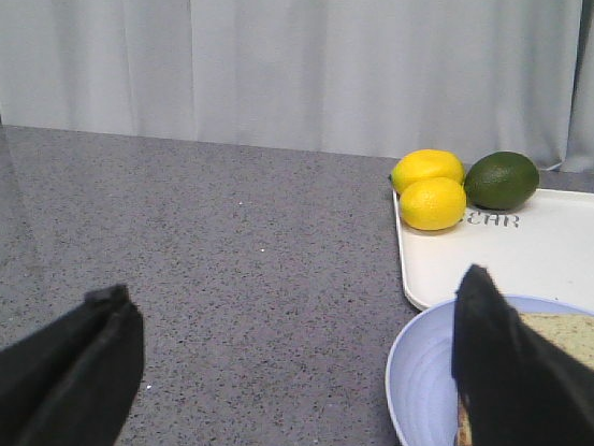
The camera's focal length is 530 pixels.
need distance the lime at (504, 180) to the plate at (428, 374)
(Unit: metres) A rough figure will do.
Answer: Close to 0.29 m.
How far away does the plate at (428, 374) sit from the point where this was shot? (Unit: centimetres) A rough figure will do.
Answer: Close to 38 cm.
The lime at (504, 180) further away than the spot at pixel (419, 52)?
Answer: No.
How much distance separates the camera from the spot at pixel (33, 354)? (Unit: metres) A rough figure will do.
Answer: Roughly 0.08 m.
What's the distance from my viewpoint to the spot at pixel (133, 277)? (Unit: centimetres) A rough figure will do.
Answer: It's 48 cm away.
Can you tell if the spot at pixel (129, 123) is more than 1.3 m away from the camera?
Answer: No.
